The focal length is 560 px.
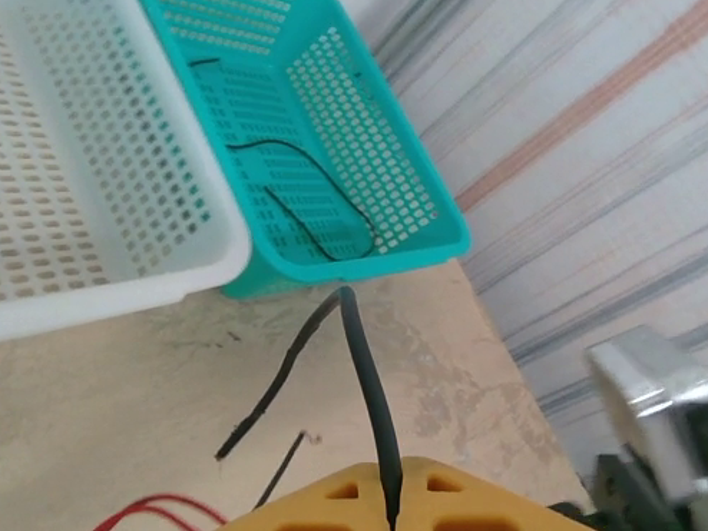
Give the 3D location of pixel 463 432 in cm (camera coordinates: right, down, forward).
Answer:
(11.2, 17.1, 55.8)

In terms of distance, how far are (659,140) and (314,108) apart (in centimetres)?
39.4

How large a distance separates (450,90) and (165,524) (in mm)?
645

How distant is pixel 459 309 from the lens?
665 millimetres

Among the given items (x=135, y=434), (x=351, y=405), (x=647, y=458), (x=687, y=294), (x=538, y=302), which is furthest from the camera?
(x=538, y=302)

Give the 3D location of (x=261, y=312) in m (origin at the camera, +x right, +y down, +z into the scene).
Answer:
(-0.077, 0.040, 0.476)

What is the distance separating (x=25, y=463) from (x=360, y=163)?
0.416m

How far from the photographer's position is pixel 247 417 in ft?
1.361

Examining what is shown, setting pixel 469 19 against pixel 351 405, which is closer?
pixel 351 405

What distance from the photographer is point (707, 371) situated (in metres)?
0.144

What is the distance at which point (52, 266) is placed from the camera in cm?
37.7

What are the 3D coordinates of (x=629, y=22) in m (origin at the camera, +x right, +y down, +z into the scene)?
(0.314, -0.277, 0.620)

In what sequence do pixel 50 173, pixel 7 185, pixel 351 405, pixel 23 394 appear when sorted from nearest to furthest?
pixel 23 394 < pixel 7 185 < pixel 50 173 < pixel 351 405

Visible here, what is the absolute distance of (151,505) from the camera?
34.4 cm

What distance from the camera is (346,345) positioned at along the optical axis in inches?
20.36

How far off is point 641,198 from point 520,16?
10.84 inches

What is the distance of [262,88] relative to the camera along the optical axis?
634 mm

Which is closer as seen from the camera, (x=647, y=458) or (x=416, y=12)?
(x=647, y=458)

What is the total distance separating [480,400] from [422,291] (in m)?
0.138

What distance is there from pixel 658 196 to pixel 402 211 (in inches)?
11.90

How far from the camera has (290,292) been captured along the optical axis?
1.668 ft

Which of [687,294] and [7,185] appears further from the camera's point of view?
[687,294]

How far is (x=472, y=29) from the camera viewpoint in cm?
74.5
